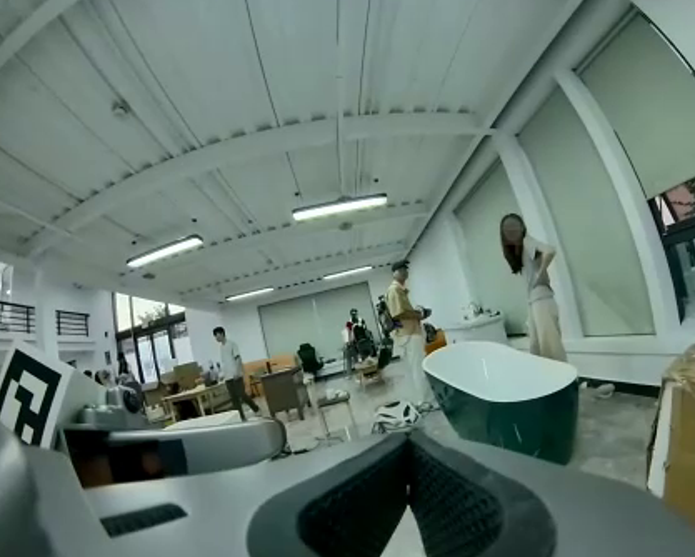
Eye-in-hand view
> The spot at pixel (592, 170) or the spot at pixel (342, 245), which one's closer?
spot at pixel (592, 170)
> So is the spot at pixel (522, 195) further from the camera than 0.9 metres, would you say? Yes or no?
Yes.
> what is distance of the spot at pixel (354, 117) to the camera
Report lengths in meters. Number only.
2.24
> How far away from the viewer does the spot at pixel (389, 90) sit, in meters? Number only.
1.99
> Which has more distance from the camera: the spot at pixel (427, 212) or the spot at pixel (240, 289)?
spot at pixel (240, 289)
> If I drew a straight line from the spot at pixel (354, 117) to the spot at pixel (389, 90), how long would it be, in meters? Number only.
0.41
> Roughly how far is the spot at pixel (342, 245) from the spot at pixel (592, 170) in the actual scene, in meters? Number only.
4.41
